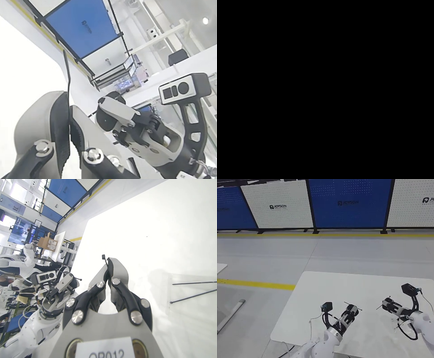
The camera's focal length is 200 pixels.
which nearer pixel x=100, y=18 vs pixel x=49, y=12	pixel x=49, y=12
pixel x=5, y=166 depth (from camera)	0.26 m
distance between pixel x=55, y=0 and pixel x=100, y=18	0.77 m
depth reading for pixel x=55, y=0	2.46 m
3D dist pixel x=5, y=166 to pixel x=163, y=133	0.24 m
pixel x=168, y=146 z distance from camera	0.26 m
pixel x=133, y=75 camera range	4.41 m
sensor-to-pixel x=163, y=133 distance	0.25 m
